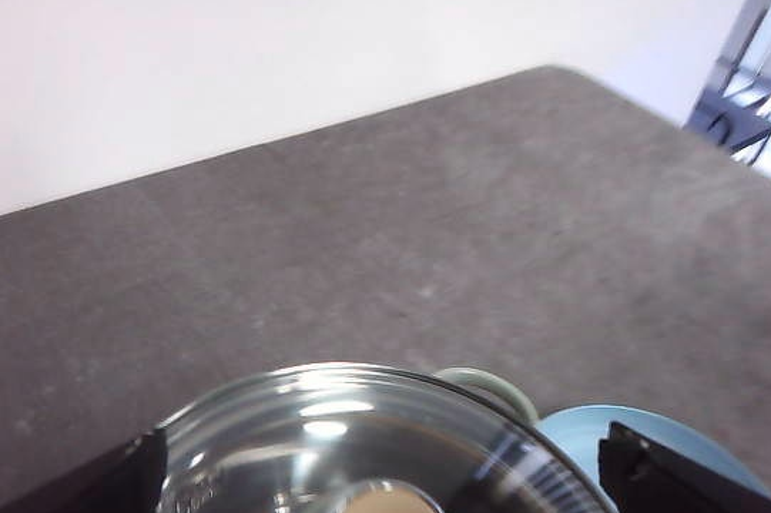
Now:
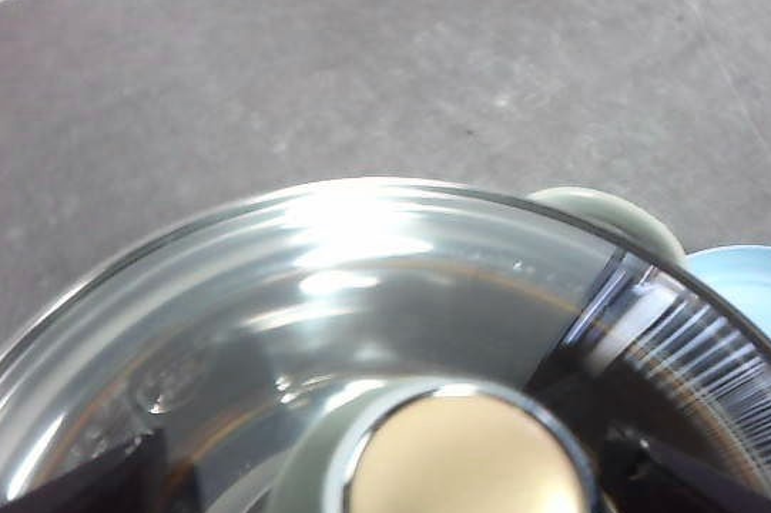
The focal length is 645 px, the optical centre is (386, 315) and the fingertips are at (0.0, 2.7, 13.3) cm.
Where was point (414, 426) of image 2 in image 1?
[367, 502]
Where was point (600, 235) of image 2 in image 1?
[476, 402]
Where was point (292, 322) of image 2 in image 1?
[285, 454]
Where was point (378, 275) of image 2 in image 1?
[342, 425]
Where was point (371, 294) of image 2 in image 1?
[337, 437]
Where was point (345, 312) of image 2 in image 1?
[320, 449]
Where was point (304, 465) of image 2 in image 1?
out of view
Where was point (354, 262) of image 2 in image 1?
[326, 416]
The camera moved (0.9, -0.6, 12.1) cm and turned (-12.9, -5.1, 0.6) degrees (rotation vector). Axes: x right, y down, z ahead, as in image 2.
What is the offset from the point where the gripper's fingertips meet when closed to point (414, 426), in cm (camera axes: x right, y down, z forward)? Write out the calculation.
Match in image 1: (367, 502)
Lens distortion: small
Without the rotation = (367, 502) rotated by (12.9, 5.1, -0.6) degrees = (425, 352)
Shift in y = 352 − 426 = -74 px
Pixels from centre = 352 − 315 = 37 px
Depth = (focal length × move down − pixels from centre × move ahead) ÷ shift = (645 × (-0.6) − 37 × 12.1) ÷ (-74) = (-387 − 447.7) ÷ (-74) = -834.7 ÷ (-74) = 11.3 cm
Right of the camera = (x − centre x) × depth ÷ focal length = (414 − 386) × 11.3 ÷ 645 = 0.5 cm
Down from the camera = (y − centre y) × depth ÷ focal length = (426 − 315) × 11.3 ÷ 645 = 1.9 cm
From the fingertips = (right, down, depth) − fingertips = (0.5, 1.9, 11.3) − (0.0, 2.7, 13.3) = (0.5, -0.8, -2.0) cm
Would closing now pinch that exact spot? maybe
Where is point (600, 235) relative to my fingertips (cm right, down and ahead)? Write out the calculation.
Match in image 1: (476, 402)
Lens distortion: small
Without the rotation = (476, 402) rotated by (12.9, 5.1, -0.6) degrees = (535, 255)
Shift in x = 535 − 600 = -65 px
Pixels from centre = 535 − 386 = 149 px
Depth = (focal length × move right − pixels from centre × move ahead) ÷ shift = (645 × 0.9 − 149 × 12.1) ÷ (-65) = (580.5 − 1802.9) ÷ (-65) = -1222.4 ÷ (-65) = 18.8 cm
Right of the camera = (x − centre x) × depth ÷ focal length = (600 − 386) × 18.8 ÷ 645 = 6.2 cm
Down from the camera = (y − centre y) × depth ÷ focal length = (235 − 315) × 18.8 ÷ 645 = -2.3 cm
From the fingertips = (right, down, depth) − fingertips = (6.2, -2.3, 18.8) − (0.0, 2.7, 13.3) = (6.2, -5.0, 5.5) cm
Would closing now pinch that exact spot? no
